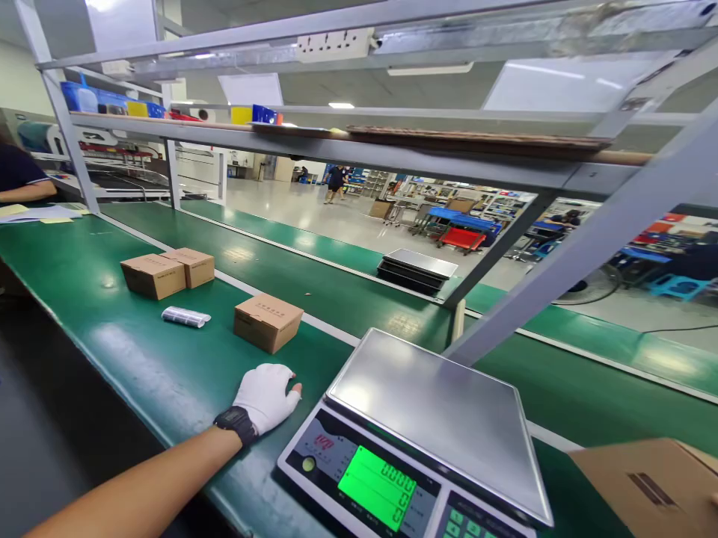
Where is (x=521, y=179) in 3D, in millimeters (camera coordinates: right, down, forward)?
(217, -165, 389)

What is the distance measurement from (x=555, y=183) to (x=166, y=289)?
0.822 metres

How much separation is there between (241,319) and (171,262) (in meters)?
0.330

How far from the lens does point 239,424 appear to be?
0.298 m

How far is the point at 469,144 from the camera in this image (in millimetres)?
383

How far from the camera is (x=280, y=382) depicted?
15.58 inches

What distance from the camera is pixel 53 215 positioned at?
76.7 cm

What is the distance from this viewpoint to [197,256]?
0.620 meters

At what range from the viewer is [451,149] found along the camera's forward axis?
0.392m

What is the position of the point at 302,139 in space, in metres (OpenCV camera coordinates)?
(-0.113, -0.350, 0.461)

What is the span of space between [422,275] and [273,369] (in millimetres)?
740

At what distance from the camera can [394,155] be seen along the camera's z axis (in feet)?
1.381

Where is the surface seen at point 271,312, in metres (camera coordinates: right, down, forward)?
(-0.189, 0.126, 0.483)

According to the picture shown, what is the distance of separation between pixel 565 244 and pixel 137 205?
2128 millimetres

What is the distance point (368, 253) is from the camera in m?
6.390

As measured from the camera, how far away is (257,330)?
469 mm

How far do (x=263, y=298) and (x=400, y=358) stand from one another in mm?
329
